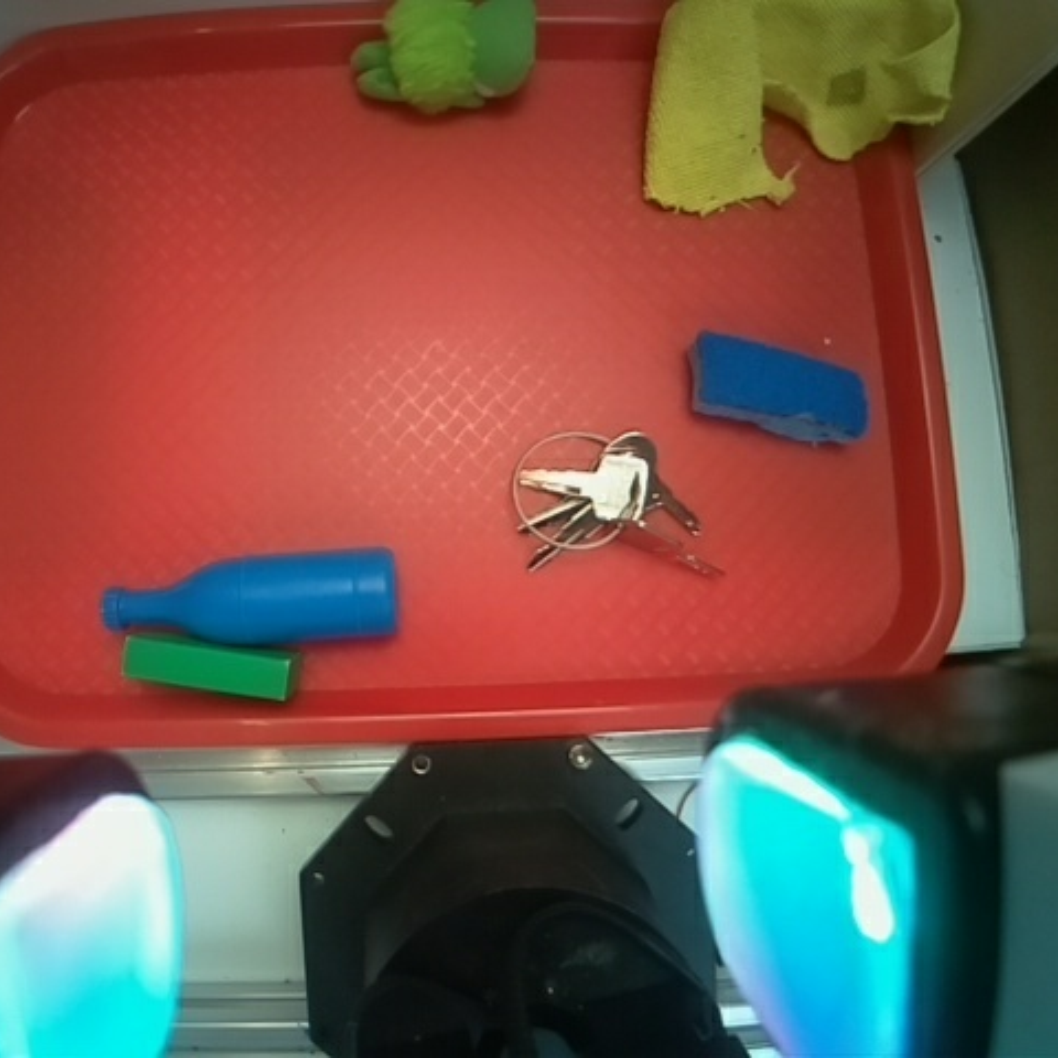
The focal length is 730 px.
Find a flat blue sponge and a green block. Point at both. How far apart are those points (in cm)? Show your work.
Flat blue sponge: pixel (776, 389), depth ≈ 27.3 cm
Green block: pixel (210, 668), depth ≈ 25.6 cm
Difference across the image ≈ 23.3 cm
Depth difference = 27.3 − 25.6 = 1.7 cm
Total distance = √(difference across the image² + depth difference²) = √(23.3² + 1.7²) = 23.4 cm
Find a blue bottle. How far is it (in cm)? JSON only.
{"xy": [265, 596], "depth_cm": 25.3}
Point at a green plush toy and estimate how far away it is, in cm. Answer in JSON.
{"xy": [444, 51], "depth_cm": 26.7}
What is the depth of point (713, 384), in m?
0.269
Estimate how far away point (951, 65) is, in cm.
24.8
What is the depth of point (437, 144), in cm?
29.3
